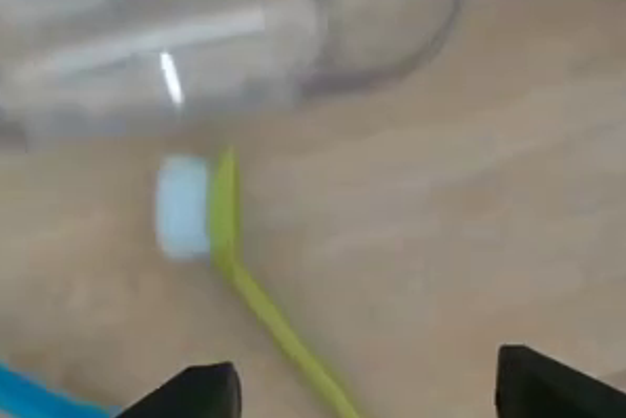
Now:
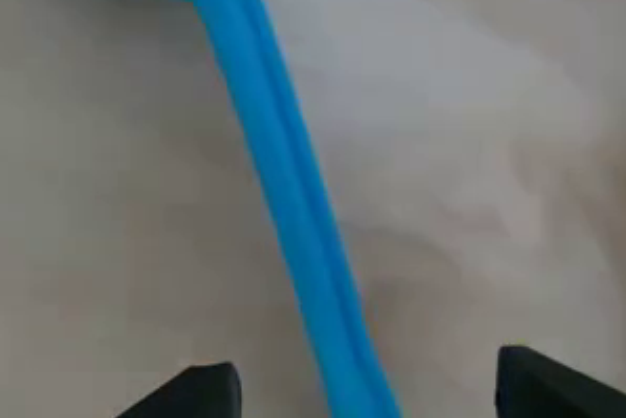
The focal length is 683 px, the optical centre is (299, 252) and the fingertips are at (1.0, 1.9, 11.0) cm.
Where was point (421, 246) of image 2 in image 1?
[69, 338]
